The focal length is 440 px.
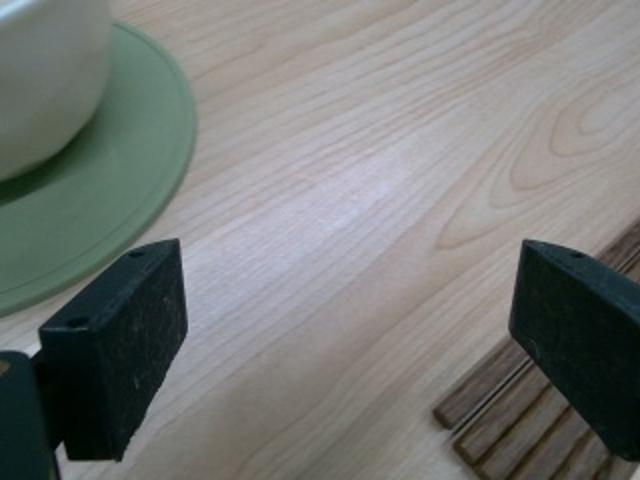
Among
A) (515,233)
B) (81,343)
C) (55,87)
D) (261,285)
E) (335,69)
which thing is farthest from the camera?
(335,69)

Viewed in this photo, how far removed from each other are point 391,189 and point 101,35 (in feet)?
0.360

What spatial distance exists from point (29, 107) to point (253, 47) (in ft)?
0.384

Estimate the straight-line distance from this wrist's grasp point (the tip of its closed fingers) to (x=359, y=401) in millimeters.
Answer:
41

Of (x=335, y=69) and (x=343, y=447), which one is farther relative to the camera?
(x=335, y=69)

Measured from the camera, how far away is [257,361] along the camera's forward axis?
0.129 meters

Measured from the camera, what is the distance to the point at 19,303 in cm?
12.7

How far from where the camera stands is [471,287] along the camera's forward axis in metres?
0.149

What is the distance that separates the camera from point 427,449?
12.1cm

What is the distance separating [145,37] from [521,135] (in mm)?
174

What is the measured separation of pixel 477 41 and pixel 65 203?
0.206 meters

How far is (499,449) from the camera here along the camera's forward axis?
0.400 ft

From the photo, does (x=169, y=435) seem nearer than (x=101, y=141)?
Yes

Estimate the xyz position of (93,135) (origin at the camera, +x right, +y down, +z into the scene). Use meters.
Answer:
(-0.086, -0.040, 0.162)

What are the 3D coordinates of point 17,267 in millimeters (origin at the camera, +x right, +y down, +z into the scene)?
(-95, 8, 132)

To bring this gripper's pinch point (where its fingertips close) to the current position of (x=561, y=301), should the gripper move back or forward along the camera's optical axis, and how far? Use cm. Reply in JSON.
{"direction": "back", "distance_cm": 3.5}

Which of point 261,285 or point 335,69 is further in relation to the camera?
point 335,69

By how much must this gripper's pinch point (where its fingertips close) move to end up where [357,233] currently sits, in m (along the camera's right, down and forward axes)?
(0.007, -0.010, 0.042)

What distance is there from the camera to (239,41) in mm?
206

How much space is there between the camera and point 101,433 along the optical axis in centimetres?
6.4

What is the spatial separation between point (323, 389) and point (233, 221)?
0.214 ft

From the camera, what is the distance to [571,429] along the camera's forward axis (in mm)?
127

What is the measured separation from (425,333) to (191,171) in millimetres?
102

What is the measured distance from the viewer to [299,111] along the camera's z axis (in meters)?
0.186

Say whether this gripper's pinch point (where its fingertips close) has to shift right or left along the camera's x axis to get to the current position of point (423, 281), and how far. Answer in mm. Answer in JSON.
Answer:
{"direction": "right", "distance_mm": 29}

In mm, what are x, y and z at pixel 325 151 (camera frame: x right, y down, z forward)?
(2, -36, 175)

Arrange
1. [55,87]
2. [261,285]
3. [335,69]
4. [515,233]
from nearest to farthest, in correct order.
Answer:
[55,87], [261,285], [515,233], [335,69]
